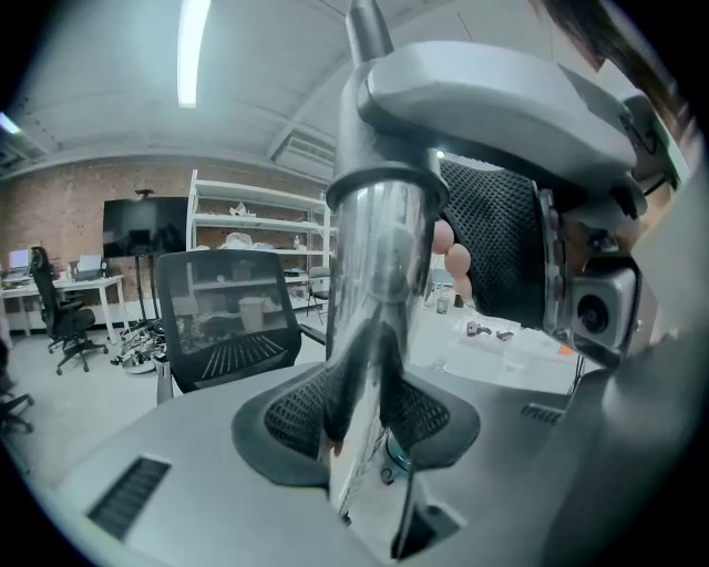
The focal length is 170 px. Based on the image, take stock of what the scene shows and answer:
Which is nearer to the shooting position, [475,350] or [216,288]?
[216,288]

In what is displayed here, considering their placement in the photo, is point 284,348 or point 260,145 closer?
point 284,348

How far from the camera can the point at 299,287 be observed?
10.624ft

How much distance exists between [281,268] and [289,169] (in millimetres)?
3129

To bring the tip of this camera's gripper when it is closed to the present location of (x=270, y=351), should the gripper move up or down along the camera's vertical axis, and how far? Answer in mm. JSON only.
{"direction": "down", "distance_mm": 240}

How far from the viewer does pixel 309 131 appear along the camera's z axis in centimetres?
204.3

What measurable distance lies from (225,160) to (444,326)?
4.666m

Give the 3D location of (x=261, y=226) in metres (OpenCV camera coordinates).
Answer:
(-1.559, -0.931, 2.607)

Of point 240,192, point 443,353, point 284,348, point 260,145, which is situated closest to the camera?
point 284,348

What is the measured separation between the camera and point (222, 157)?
2.020 m

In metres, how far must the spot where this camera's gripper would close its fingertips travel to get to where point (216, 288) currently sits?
0.652

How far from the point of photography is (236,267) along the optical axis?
59.3 cm

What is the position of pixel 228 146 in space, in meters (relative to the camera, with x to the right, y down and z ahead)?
(-2.284, -2.471, 2.170)

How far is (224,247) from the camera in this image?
6.356 feet

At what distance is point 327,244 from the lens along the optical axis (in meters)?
2.955

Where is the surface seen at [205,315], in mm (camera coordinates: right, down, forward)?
(-509, 119, 465)

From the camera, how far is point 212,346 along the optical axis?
45.4 cm

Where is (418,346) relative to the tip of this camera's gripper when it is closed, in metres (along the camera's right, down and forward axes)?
(0.787, 0.747, 1.790)

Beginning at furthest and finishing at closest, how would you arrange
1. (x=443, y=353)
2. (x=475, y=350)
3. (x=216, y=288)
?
(x=443, y=353) > (x=475, y=350) > (x=216, y=288)

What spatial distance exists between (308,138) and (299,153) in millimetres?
282

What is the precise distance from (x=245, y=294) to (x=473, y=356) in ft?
5.407

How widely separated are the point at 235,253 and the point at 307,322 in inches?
79.49

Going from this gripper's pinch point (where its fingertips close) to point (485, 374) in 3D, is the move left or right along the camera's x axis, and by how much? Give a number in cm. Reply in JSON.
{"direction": "right", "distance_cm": 107.6}

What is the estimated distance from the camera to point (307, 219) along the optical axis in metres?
3.316

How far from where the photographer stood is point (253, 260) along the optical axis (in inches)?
25.64

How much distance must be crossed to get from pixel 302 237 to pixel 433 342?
298.2 centimetres
